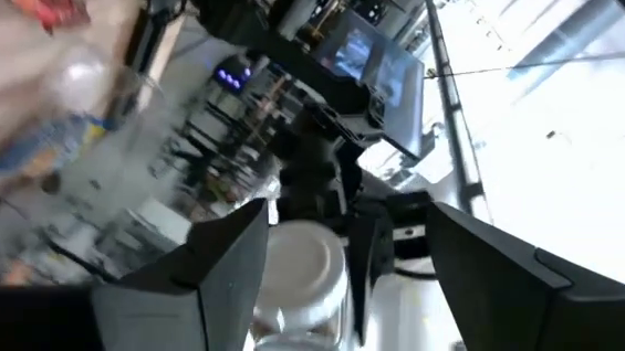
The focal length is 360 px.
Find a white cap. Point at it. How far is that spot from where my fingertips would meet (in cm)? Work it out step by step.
Where the fingertips would meet: at (350, 215), depth ~ 10.9 cm
White cap: at (304, 283), depth ~ 13.8 cm
Forward = object depth - fingertip depth = 13.8 - 10.9 = 2.9 cm
Right of the fingertips ~ -1.5 cm
Down from the fingertips ~ 3.1 cm
Straight-line distance = sqrt(forward**2 + right**2 + down**2) = sqrt(2.9**2 + (-1.5)**2 + 3.1**2) = 4.5 cm
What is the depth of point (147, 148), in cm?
458.6
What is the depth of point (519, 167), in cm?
290.2
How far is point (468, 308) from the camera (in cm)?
8.2
